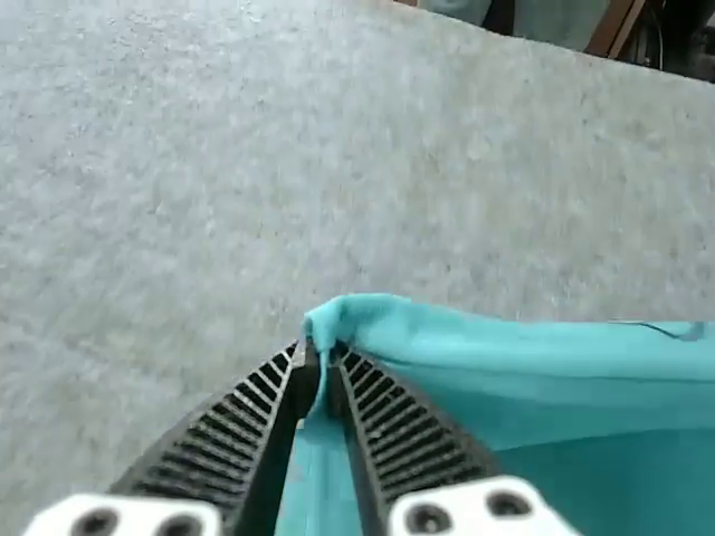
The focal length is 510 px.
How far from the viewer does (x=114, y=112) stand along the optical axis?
1.005 feet

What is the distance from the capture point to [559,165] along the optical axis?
28.8cm

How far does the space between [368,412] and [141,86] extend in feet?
0.955

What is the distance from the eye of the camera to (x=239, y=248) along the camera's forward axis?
25.8 centimetres

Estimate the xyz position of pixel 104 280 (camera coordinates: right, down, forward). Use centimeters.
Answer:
(-11.7, 0.8, 24.9)

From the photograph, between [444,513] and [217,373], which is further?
[217,373]

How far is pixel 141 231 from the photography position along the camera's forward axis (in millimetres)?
263

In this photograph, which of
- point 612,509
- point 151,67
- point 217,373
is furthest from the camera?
point 151,67

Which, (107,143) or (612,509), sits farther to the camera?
(107,143)

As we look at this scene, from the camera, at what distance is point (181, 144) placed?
0.294 meters

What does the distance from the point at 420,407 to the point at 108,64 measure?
32.4 cm

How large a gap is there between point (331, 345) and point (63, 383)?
157 millimetres

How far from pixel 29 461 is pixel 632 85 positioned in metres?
0.382

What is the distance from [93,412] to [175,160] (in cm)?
14.1

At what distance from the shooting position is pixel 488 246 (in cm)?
26.0

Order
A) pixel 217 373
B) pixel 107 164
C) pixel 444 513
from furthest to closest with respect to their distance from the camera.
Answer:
pixel 107 164 > pixel 217 373 > pixel 444 513

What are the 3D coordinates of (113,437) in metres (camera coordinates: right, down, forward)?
(-0.096, 0.072, 0.212)

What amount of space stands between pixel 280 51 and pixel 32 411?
25.1cm

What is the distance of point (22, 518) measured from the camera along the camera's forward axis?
19.6cm

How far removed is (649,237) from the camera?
264mm

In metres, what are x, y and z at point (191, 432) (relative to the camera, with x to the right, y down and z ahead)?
(-0.028, 0.030, 0.092)

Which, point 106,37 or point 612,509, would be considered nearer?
point 612,509

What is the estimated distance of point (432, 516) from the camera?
0.073 meters
